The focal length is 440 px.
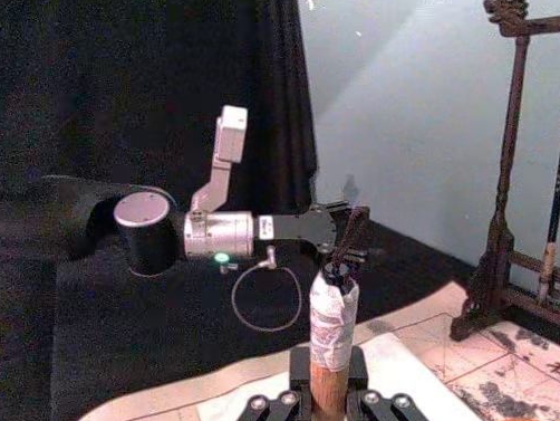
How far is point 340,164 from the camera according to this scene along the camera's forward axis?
39.88 inches

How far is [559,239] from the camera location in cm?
54.9

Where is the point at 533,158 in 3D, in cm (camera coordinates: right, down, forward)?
(33.7, -7.0, 56.3)

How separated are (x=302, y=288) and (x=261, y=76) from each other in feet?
1.982

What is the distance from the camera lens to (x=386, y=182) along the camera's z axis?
869 mm

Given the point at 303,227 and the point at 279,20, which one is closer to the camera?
the point at 303,227

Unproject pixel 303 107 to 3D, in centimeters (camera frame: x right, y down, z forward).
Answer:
(6.0, -25.2, 108.3)

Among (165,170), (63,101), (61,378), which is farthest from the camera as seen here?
(165,170)

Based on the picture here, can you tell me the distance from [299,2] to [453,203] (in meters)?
0.628

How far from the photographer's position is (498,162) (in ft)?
2.025

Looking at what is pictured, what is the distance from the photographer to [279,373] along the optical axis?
1.549ft

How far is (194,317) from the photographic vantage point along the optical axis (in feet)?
1.993

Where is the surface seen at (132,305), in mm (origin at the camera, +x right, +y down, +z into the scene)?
(-218, 140, 659)

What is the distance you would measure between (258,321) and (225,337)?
5.2cm

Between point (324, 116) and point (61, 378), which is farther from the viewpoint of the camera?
point (324, 116)

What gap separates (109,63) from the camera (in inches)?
36.34

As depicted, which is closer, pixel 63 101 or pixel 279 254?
pixel 279 254

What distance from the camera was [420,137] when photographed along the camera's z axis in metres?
0.758

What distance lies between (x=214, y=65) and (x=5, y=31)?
1.306ft

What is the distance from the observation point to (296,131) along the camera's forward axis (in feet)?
3.582

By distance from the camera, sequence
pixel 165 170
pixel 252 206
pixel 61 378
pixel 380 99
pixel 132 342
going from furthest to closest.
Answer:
1. pixel 252 206
2. pixel 165 170
3. pixel 380 99
4. pixel 132 342
5. pixel 61 378

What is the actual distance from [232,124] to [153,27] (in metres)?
0.654

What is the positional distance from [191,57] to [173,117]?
5.45 inches
